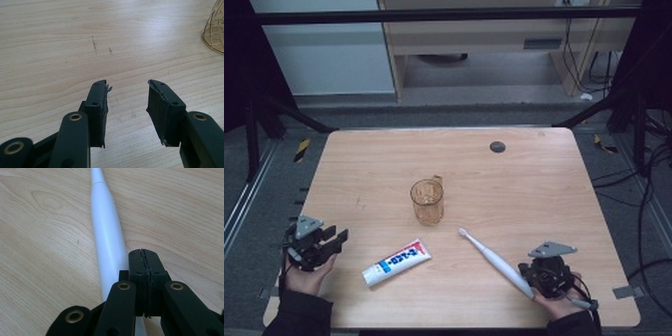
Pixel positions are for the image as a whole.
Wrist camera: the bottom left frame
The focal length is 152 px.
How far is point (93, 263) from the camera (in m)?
0.14
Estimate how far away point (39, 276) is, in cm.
13.4
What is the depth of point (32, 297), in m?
0.13
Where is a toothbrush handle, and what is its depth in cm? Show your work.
Location: (108, 238)
Opposite edges: (94, 234), (121, 230)
Size in the image = √((121 − 94)² + (234 − 230)²) = 27 px
Actual size ≈ 2.4 cm
Distance = focal length × actual size / size in the image = 152 × 2.4 / 27 = 13.5 cm
